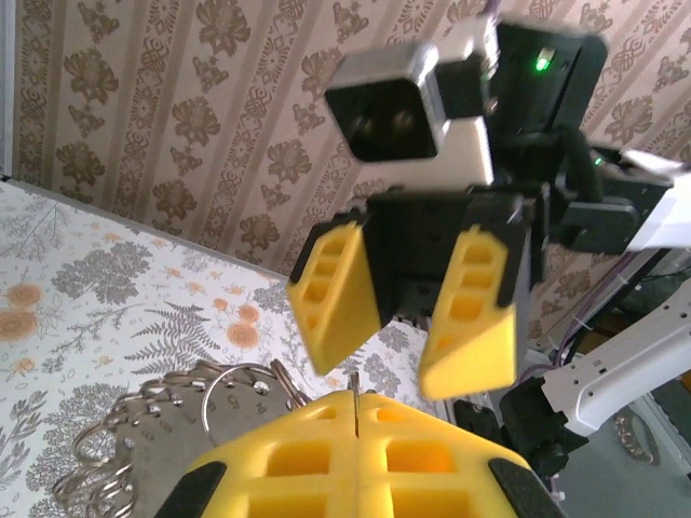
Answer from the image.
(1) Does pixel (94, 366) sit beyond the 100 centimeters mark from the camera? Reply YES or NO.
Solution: NO
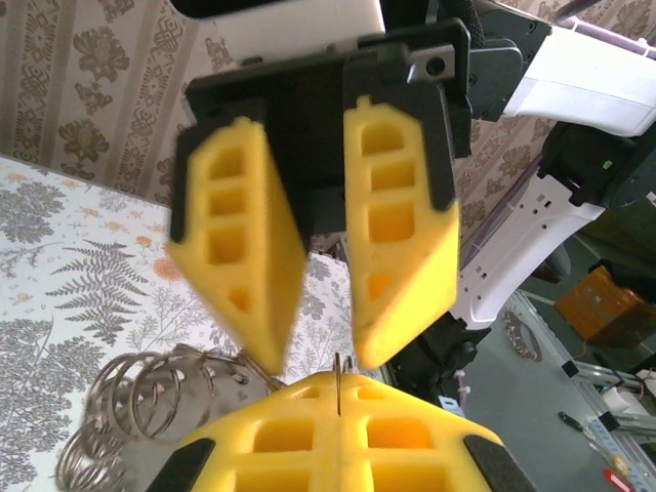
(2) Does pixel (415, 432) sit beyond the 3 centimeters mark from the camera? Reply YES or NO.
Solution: YES
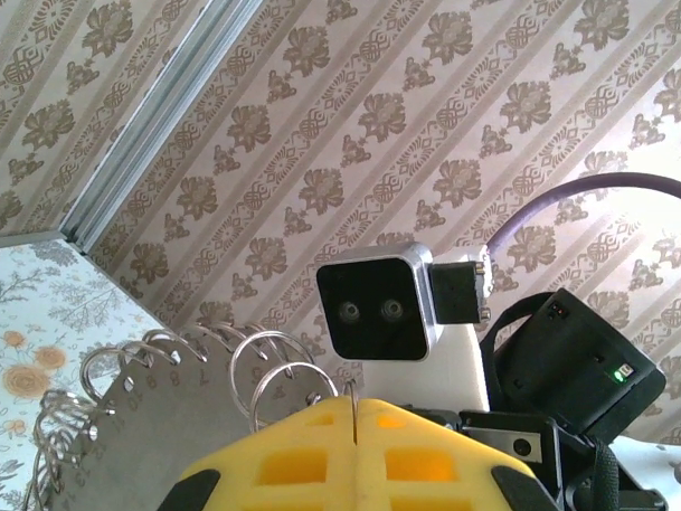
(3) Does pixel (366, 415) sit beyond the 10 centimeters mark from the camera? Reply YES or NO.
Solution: NO
